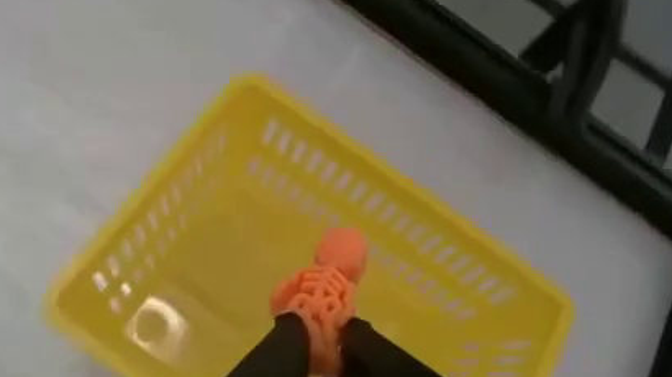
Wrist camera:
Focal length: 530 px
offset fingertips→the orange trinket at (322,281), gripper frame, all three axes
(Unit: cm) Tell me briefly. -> 0.1 cm right, 0.9 cm up and 0.9 cm forward, gripper frame.
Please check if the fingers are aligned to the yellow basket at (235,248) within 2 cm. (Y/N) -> N
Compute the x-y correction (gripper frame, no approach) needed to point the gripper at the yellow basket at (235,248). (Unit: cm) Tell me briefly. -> Move the gripper 2.6 cm left and 2.4 cm down.
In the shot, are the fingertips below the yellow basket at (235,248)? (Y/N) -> Y.
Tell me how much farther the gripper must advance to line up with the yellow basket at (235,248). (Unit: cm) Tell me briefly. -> That'd be 11.8 cm.
